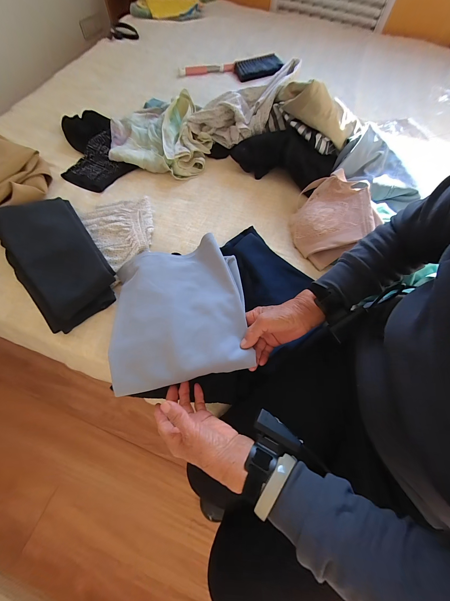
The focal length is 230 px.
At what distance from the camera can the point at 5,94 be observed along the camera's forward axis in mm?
1355

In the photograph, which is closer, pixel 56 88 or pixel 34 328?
pixel 34 328

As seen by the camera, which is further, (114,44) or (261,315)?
(114,44)

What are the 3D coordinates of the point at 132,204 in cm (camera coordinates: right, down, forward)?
(-24.2, -25.0, 60.3)

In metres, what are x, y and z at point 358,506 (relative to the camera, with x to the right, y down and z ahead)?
(0.152, 0.234, 0.261)

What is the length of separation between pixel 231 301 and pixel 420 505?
0.40 m

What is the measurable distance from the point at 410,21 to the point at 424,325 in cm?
142.0

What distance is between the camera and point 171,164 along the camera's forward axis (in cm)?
66.8

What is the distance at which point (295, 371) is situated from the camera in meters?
0.46

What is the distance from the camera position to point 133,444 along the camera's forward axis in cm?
82.4

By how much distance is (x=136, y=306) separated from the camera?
43.8 centimetres

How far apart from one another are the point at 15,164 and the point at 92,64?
495 millimetres

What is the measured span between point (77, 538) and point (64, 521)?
66mm

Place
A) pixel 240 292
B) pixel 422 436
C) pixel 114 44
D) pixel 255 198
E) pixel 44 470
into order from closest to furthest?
pixel 422 436 → pixel 240 292 → pixel 255 198 → pixel 44 470 → pixel 114 44

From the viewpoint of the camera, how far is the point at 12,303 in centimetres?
50.1

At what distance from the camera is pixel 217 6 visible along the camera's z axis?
0.92m

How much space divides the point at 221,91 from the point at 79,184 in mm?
656

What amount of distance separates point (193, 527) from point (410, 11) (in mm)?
1998

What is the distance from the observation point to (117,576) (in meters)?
0.70

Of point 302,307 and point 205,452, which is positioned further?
point 302,307

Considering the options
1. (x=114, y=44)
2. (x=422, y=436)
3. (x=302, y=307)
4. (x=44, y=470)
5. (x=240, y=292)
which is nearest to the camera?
(x=422, y=436)

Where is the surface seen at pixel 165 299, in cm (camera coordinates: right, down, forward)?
(-11.5, -0.3, 44.7)

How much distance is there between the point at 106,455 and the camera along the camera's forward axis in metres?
0.80
